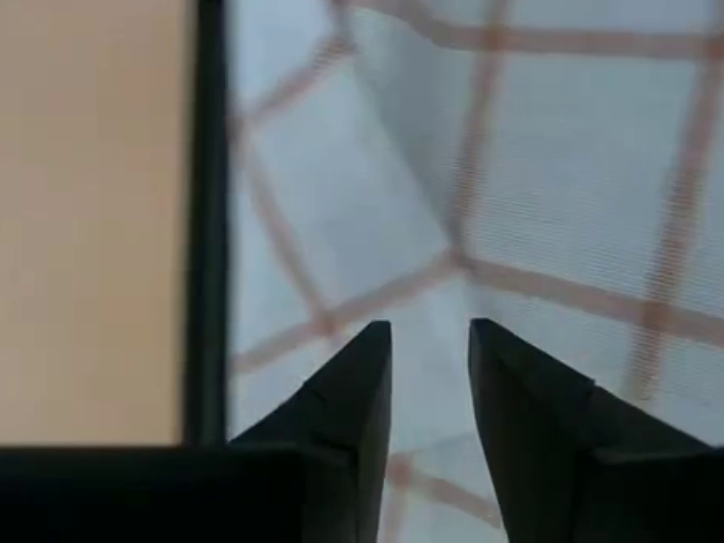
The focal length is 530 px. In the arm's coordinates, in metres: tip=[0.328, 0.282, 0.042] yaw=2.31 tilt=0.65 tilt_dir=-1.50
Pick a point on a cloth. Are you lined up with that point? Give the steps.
Cloth: pixel (566, 146)
Going straight down, the gripper lands at: (505, 329)
Error right in the picture ≈ 0.018 m
Error up in the picture ≈ 0.049 m
Picture right, in the arm's axes = (cos(yaw), sin(yaw)) = (cos(2.31), sin(2.31)) = (-0.674, 0.739)
Picture up, in the arm's axes = (-sin(yaw), cos(yaw)) = (-0.739, -0.674)
Move = error right × picture right + error up × picture up = 0.018 × (-0.674, 0.739) + 0.049 × (-0.739, -0.674) = (-0.048, -0.020) m
New position = tip + move = (0.328, 0.282) + (-0.048, -0.020) = (0.280, 0.262) m
Distance to move = √((-0.048)² + (-0.020)²) = 0.052 m
Lined up (within 0.02 m)? 0.052 ≥ 0.02, so no
